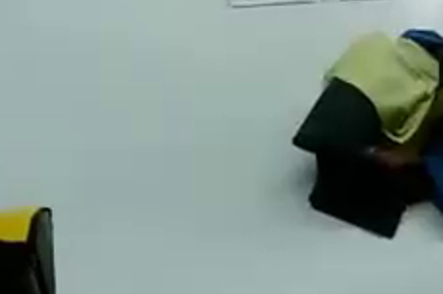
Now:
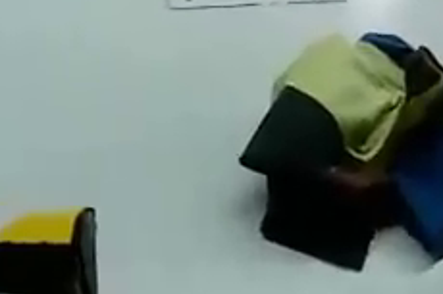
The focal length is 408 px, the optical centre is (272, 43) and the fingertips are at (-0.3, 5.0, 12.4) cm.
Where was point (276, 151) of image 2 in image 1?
[324, 134]
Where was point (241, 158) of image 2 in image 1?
[294, 139]
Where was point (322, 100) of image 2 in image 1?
[365, 90]
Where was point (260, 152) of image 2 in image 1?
[311, 134]
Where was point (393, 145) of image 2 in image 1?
[426, 130]
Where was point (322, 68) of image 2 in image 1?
[366, 61]
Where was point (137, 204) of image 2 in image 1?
[186, 188]
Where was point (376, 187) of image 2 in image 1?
[408, 166]
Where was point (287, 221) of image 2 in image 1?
[331, 194]
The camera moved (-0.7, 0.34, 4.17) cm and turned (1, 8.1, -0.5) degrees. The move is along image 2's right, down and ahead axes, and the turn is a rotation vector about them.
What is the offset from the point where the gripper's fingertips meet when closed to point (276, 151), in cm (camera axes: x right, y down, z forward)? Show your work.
Match in image 1: (324, 134)
Lens distortion: too large to triangulate
Depth: about 24.7 cm
Right of the camera: about 0.2 cm
Down from the camera: about 6.7 cm
From the fingertips = (right, down, depth) - fingertips = (0.2, 6.7, 24.7) - (-0.3, 5.0, 12.4) = (0.5, 1.7, 12.3) cm
If I closed now, would that point be between the fingertips? no
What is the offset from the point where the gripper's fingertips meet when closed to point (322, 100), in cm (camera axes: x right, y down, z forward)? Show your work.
Match in image 1: (365, 90)
Lens distortion: too large to triangulate
Depth: about 25.7 cm
Right of the camera = (x - centre x) * depth / focal length = (322 - 272) * 25.7 / 408 = 3.1 cm
Down from the camera = (y - centre y) * depth / focal length = (100 - 43) * 25.7 / 408 = 3.6 cm
From the fingertips = (right, down, depth) - fingertips = (3.1, 3.6, 25.7) - (-0.3, 5.0, 12.4) = (3.4, -1.4, 13.3) cm
If I closed now, would that point be between the fingertips? no
